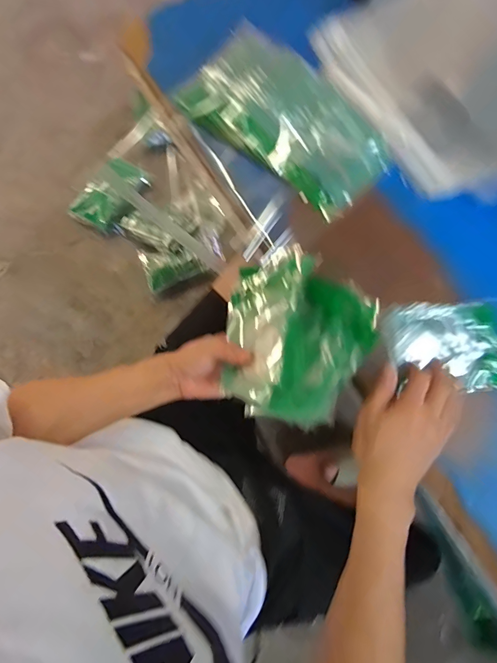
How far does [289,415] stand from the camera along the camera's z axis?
360 millimetres

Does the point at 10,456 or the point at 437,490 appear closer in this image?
the point at 10,456

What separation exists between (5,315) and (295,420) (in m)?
1.272

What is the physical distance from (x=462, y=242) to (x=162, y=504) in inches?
24.85

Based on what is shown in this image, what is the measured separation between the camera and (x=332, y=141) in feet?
1.644

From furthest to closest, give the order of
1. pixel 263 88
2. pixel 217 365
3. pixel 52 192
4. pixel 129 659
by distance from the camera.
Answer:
1. pixel 52 192
2. pixel 263 88
3. pixel 217 365
4. pixel 129 659

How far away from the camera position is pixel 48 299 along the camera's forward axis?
124.9 centimetres

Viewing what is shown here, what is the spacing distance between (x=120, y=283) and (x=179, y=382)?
0.884m

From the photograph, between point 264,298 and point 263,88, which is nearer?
point 264,298

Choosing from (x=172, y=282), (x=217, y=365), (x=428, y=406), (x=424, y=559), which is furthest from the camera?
(x=172, y=282)

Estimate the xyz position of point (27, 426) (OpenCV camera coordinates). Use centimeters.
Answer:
(-25.7, 11.1, 42.3)

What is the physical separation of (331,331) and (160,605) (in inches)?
11.07

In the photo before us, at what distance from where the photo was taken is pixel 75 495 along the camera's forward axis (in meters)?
0.290

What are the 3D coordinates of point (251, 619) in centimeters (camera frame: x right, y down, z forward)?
(0.3, 37.2, 46.9)

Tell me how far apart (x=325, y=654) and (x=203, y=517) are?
17.8cm

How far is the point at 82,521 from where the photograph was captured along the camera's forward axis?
10.97 inches

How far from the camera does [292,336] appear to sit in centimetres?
39.3

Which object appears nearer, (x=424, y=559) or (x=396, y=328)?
(x=396, y=328)

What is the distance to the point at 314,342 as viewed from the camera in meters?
0.380

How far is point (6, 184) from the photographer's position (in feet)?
4.745

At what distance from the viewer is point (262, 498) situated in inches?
20.79

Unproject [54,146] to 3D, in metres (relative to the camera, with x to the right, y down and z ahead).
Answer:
(-0.772, -0.733, 1.443)

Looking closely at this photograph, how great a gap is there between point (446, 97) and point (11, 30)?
66.70 inches
